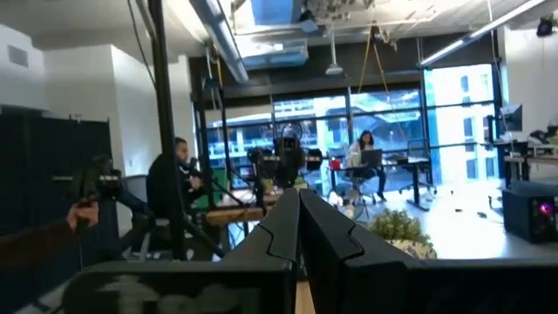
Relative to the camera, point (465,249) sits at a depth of 2.98m.
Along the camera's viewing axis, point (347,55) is 4.93m out.
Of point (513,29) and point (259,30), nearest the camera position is point (259,30).
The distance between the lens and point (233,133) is 4.95m.
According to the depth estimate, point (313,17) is 3.40m from the camera.
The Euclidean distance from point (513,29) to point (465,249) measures 3.89m.
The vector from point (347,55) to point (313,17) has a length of 1.73m.
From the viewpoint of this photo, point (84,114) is 3.69m away.
